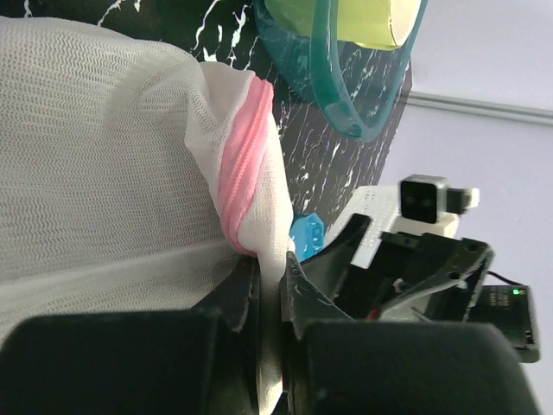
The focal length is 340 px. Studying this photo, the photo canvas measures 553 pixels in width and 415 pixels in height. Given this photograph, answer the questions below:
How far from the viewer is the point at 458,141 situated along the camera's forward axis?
0.875 metres

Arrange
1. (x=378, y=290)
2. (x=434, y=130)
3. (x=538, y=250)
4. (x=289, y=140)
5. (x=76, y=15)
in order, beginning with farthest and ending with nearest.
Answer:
(x=434, y=130) > (x=538, y=250) > (x=289, y=140) > (x=378, y=290) > (x=76, y=15)

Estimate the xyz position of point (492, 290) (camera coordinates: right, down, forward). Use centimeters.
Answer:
(20.1, 7.4, 31.3)

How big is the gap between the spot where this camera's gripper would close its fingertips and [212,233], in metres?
0.028

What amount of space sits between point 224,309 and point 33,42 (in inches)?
4.79

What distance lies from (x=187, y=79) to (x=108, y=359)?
13.2 cm

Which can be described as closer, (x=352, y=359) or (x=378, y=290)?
(x=352, y=359)

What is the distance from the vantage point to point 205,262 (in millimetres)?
147

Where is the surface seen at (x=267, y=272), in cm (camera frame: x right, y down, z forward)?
(-0.3, 2.1, 11.3)

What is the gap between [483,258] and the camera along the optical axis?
0.259 m

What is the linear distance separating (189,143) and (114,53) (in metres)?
0.057

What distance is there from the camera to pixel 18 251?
0.124 meters

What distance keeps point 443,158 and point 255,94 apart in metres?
0.884

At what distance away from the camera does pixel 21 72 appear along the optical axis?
12.0 centimetres

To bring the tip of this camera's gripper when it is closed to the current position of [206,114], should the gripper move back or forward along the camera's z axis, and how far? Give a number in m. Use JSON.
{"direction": "back", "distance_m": 0.023}

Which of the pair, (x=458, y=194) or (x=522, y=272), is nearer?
(x=458, y=194)

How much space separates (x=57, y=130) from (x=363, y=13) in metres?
0.206

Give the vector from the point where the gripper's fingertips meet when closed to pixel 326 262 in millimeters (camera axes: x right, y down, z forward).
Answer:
(45, 27, 152)

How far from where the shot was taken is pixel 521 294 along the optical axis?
0.298 m

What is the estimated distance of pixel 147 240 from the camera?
14.2 centimetres

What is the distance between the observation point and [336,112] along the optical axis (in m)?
0.295

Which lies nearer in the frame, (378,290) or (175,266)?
(175,266)

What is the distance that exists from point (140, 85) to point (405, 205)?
27.2 centimetres

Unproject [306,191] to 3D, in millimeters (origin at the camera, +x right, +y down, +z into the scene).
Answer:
(41, -28, 485)

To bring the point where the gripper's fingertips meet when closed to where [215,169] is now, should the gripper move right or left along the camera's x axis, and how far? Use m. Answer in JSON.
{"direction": "left", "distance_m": 0.019}

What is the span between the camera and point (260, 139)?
0.383ft

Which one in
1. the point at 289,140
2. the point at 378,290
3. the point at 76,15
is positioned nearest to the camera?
the point at 76,15
